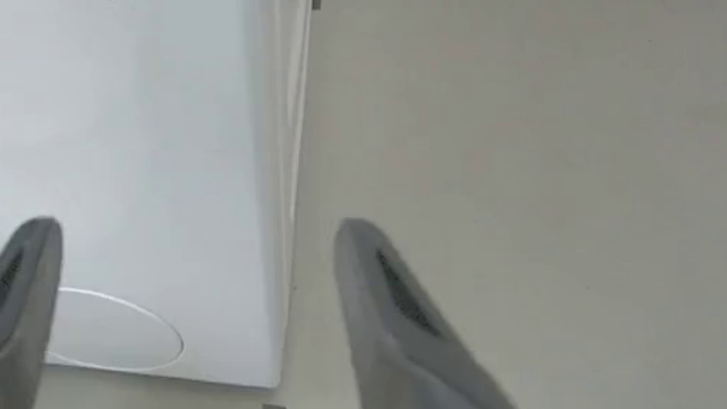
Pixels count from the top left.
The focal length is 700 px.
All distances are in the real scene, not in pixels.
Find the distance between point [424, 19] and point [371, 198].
about 229 millimetres
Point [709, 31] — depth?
about 711 millimetres
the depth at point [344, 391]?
about 482 millimetres
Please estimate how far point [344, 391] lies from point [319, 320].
about 56 millimetres
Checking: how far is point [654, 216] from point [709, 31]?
about 224 millimetres
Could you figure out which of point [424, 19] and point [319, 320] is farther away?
point [424, 19]
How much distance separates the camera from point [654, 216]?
about 587 millimetres
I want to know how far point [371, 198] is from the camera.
about 585 millimetres
